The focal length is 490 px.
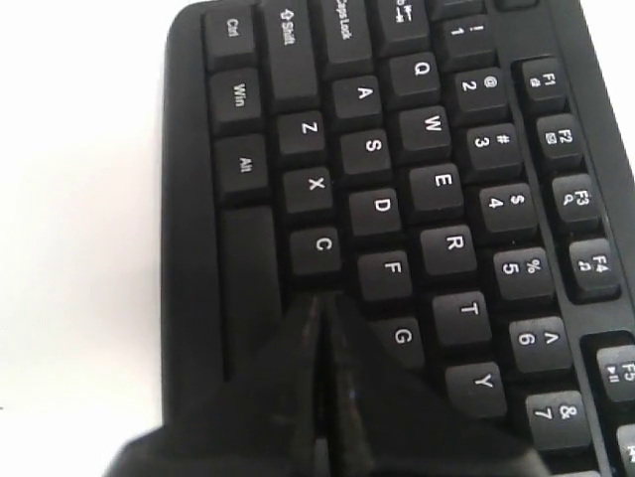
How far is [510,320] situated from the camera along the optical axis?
135 mm

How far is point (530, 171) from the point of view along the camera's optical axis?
14.7 cm

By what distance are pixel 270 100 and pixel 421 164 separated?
0.053 m

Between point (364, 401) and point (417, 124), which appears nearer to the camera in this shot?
point (364, 401)

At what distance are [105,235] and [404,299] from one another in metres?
0.102

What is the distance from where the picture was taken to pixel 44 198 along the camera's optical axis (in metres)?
0.172

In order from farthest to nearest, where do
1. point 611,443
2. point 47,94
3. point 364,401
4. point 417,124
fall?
point 47,94 > point 417,124 > point 611,443 > point 364,401

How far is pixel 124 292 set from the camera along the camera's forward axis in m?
0.161

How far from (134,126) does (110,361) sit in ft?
0.263

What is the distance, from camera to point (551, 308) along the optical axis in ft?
0.449

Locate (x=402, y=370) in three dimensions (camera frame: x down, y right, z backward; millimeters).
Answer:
(25, 14, -81)

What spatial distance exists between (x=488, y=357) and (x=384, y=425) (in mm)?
83

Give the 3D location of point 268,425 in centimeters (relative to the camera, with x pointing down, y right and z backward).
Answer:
(2.6, -0.6, -6.1)

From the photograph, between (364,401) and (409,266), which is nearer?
(364,401)

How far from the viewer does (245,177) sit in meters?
0.153

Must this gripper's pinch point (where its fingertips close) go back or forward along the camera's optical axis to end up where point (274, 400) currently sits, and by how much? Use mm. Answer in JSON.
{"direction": "back", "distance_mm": 51}

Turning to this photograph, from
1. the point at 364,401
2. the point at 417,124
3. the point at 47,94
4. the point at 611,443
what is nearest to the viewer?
the point at 364,401

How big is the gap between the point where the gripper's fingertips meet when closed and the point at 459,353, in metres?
0.040

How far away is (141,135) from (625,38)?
17.2 cm

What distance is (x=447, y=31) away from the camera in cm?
15.9

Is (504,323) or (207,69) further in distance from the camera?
(207,69)

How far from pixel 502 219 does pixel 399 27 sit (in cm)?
7.0

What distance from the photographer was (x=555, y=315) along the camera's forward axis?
0.135 meters

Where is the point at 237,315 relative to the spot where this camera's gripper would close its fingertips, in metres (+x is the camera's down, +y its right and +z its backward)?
(-0.005, -0.025, -0.023)

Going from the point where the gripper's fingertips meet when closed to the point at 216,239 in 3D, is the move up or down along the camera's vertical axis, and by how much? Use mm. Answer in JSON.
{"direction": "up", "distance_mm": 27}

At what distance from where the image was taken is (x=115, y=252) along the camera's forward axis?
16.5 cm

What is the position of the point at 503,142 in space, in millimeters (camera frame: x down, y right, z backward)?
(-23, 56, -148)
